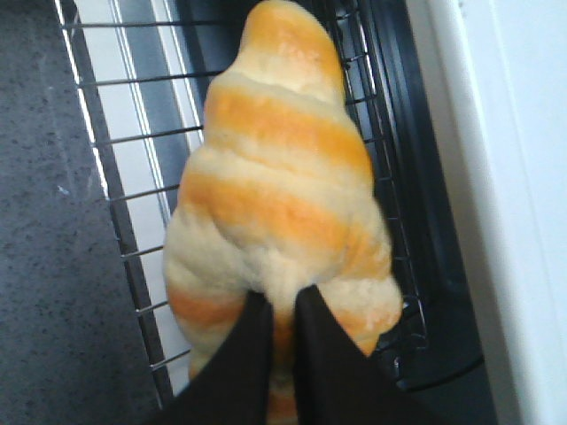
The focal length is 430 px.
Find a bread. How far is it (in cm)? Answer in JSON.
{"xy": [279, 186], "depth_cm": 11.3}
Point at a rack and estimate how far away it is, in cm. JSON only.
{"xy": [134, 169], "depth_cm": 21.9}
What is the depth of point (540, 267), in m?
0.116
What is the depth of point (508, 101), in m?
0.113
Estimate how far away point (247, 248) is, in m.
0.111
